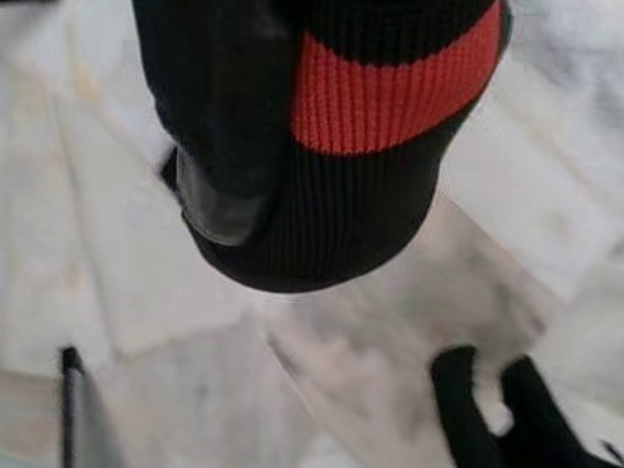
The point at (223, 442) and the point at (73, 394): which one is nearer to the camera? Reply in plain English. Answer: The point at (73, 394) is nearer.
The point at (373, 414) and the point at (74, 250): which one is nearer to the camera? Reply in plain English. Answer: The point at (74, 250) is nearer.
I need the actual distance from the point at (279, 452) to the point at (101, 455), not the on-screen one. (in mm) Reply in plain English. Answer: Approximately 252 millimetres.
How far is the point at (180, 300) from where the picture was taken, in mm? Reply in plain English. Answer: Roughly 718 millimetres from the viewpoint.
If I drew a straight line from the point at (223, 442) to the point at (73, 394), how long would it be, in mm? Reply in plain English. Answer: About 221 millimetres, straight-line.
